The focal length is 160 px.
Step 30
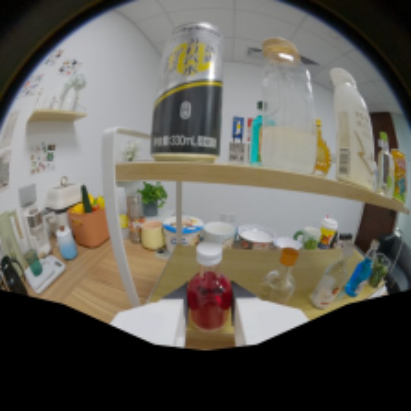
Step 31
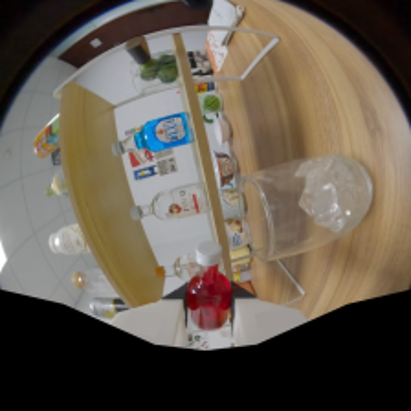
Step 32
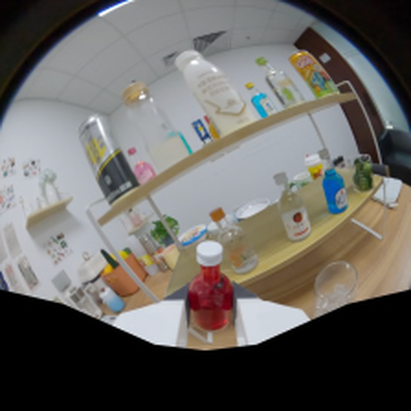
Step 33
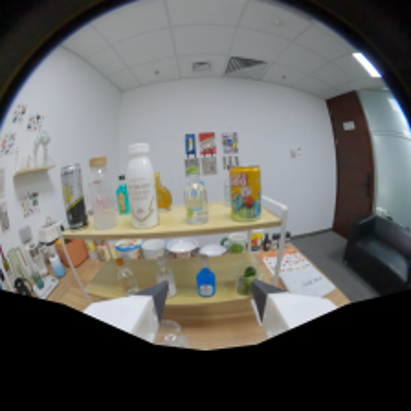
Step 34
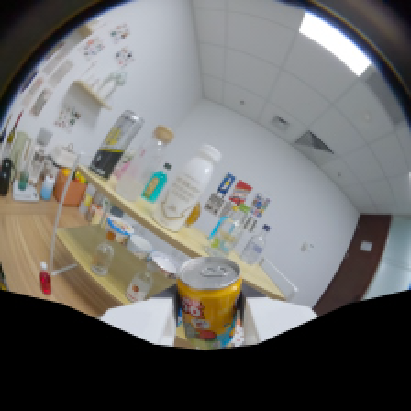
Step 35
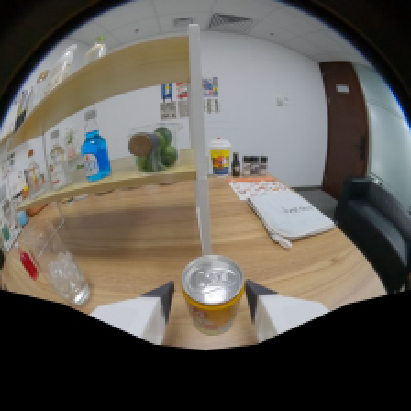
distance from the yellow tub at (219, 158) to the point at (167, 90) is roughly 1582 mm
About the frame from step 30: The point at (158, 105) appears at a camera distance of 93 mm.
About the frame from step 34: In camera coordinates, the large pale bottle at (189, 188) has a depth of 238 mm.
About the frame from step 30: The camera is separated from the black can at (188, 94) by 86 mm.
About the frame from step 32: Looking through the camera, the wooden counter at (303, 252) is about 179 mm away.
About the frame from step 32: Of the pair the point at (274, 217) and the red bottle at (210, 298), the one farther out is the point at (274, 217).
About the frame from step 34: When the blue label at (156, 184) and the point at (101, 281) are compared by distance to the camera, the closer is the point at (101, 281).
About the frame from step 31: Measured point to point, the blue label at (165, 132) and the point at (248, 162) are 351 mm apart.
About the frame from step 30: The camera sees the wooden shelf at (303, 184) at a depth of 84 mm.
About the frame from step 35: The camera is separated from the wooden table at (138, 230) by 345 mm.
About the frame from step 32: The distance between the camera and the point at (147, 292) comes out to 205 mm.
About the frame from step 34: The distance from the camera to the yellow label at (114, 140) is 246 mm.
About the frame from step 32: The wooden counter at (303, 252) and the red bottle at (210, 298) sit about 151 mm from each other.
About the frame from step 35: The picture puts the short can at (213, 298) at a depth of 106 mm.
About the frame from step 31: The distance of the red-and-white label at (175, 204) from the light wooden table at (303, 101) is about 222 mm.
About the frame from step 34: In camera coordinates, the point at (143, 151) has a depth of 249 mm.
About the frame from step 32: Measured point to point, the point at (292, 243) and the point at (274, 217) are 105 mm apart.
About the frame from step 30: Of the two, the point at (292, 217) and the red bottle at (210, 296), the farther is the point at (292, 217).
